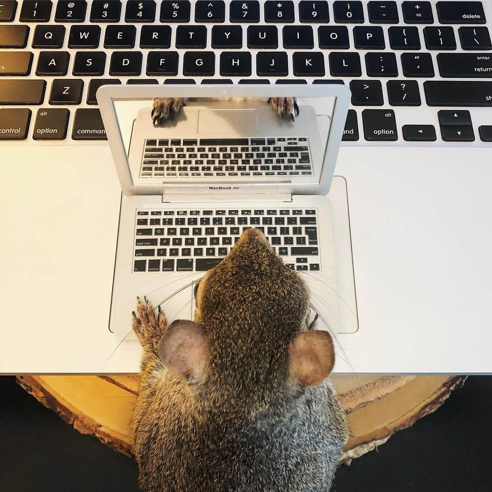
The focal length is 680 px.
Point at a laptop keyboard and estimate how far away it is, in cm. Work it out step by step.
Pixel: (221, 236)
Opposite edges: (134, 239), (317, 233)
Size in pixels = √((317 - 134)² + (239 - 233)²) = 183 px
True size ≈ 9.4 cm
Depth = focal length × true size / size in pixels = 680 × 9.4 / 183 = 34.9 cm
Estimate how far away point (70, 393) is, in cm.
42.1
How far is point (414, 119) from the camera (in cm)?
36.1
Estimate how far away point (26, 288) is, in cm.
34.3
